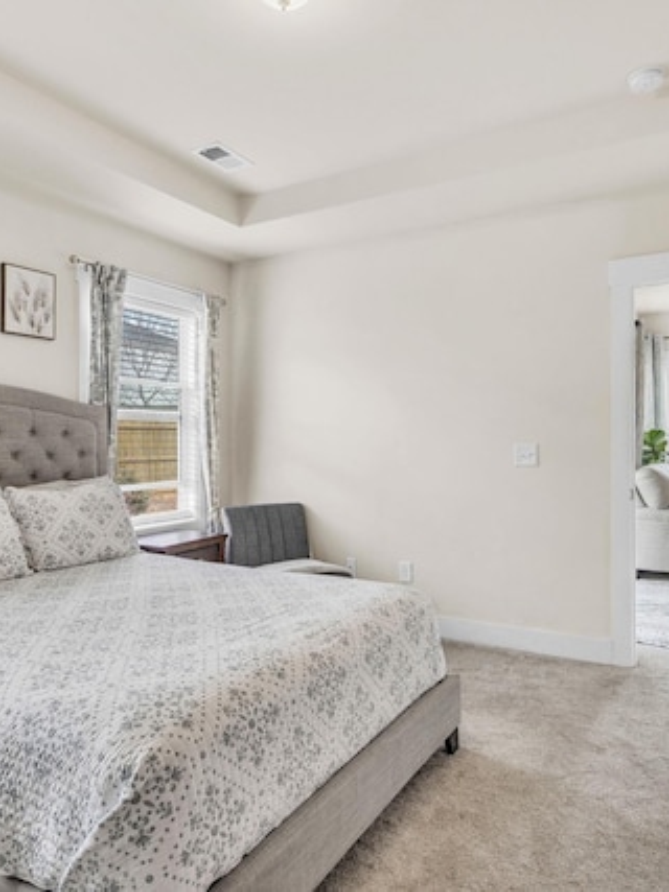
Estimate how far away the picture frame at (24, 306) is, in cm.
323.8
